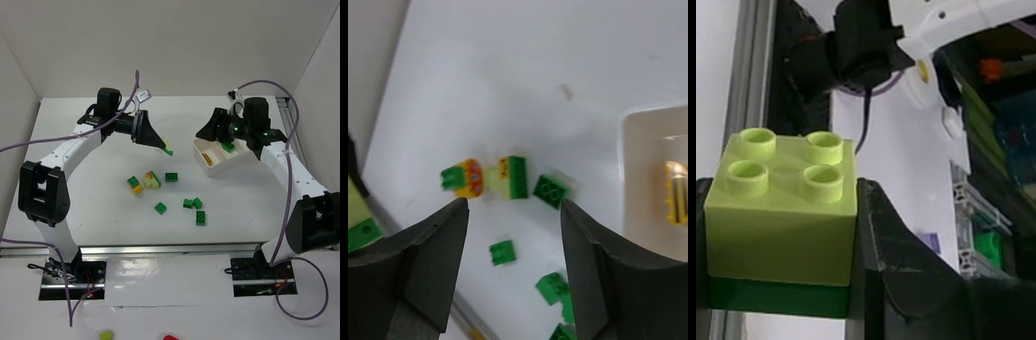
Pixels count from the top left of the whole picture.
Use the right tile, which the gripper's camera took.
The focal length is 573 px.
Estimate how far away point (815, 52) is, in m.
0.607
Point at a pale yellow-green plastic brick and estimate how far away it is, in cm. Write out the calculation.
Pixel: (780, 208)
Opposite edges: (705, 201), (856, 211)
Size in the image = sqrt((856 - 705)^2 + (211 - 201)^2) = 151 px
Actual size ≈ 3.2 cm
Depth = focal length * actual size / size in the image = 573 * 3.2 / 151 = 12.1 cm
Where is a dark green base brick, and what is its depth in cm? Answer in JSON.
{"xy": [780, 298], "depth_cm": 12.7}
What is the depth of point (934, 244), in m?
0.817
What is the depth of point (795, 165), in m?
0.135
